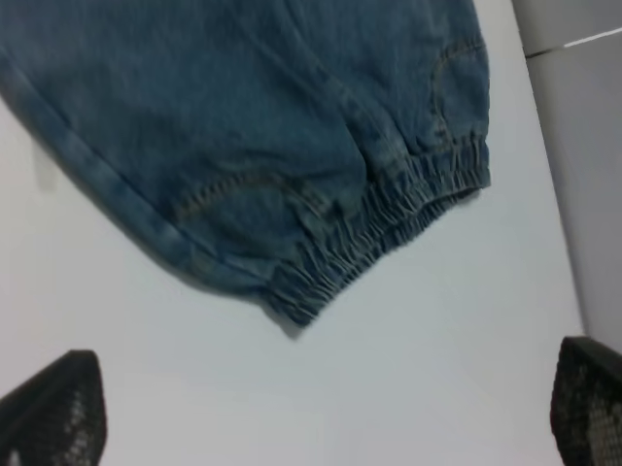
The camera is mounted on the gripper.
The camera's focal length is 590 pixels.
> Of point <33, 204> and the elastic waistband located at <389, 233>, which one is farther from the camera?
the elastic waistband located at <389, 233>
> From the camera, how far is point <316, 240>?
402 millimetres
> What's the range from the camera to point <541, 51>?
570 millimetres
> dist point <482, 363> to point <348, 128>?
263 millimetres
> Which is nearest the camera out of point <408, 329> and point <348, 128>?
point <348, 128>
> what's the real distance point <446, 200> to the elastic waistband located at <389, 233>
71 millimetres
> If I'm looking through this camera, how far away is point <446, 200>?
491 millimetres
> Distance of point <482, 363> from the lens?
537 millimetres
